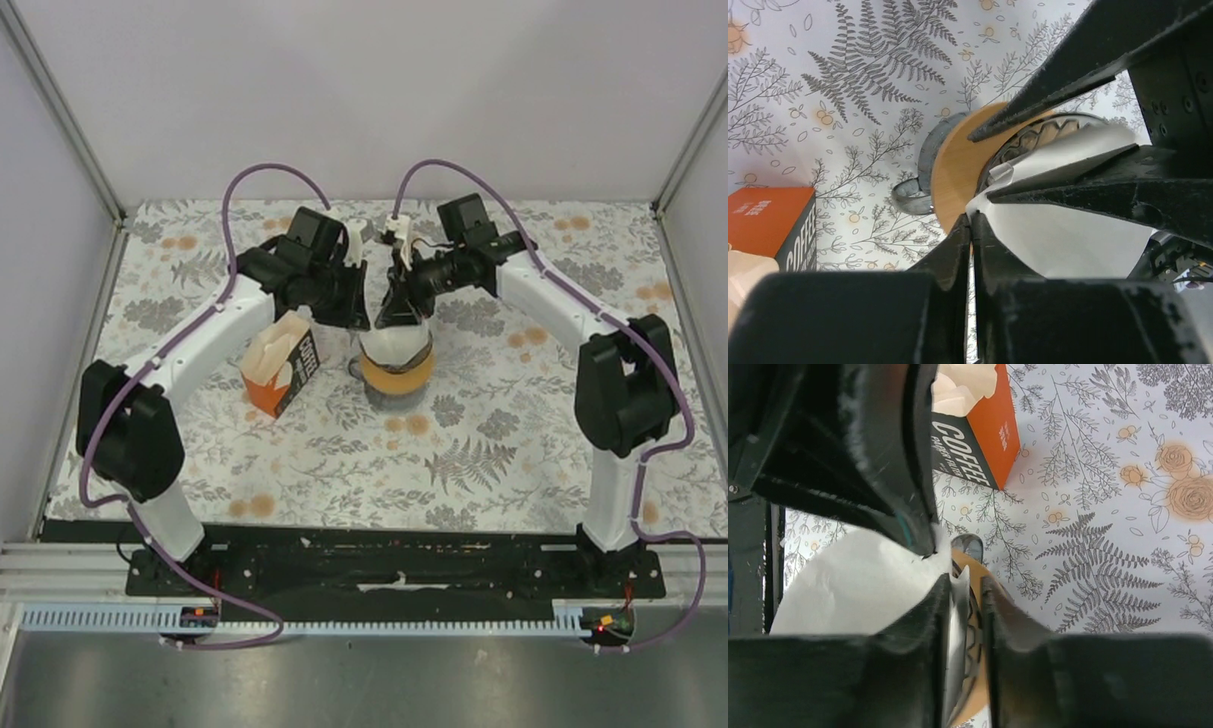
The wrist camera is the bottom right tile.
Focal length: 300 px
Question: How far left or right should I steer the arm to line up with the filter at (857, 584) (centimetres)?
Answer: 6.0 cm to the left.

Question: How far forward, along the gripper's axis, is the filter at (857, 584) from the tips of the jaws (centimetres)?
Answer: 0.8 cm.

